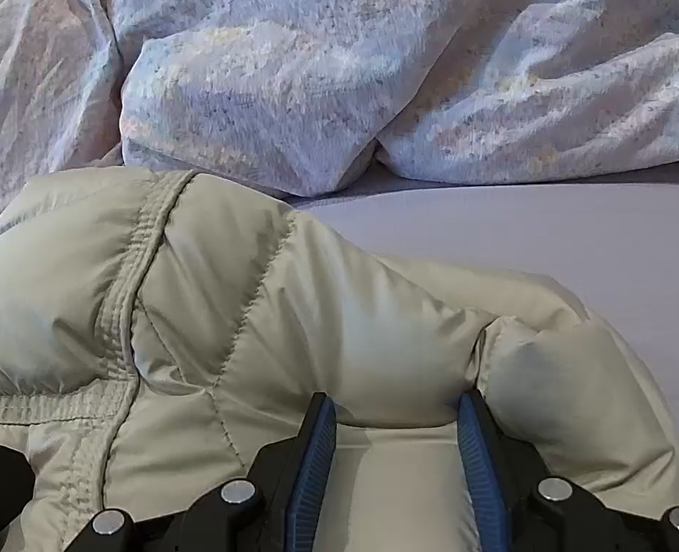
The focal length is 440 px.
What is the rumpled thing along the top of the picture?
It is crumpled bedding with a speckled pastel pattern.
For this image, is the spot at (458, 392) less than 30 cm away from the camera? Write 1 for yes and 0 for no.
1
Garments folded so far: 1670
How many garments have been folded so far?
1670 garments
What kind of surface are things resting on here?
A bed with a pale sheet
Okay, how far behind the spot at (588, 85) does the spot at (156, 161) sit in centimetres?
6.3 cm
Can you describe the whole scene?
A puffy, quilted beige garment lies on a pale lavender-grey sheet, with crumpled, speckled pastel bedding behind it. In the foreground, a black gripper with two blue-padded fingers reaches in over the garment.
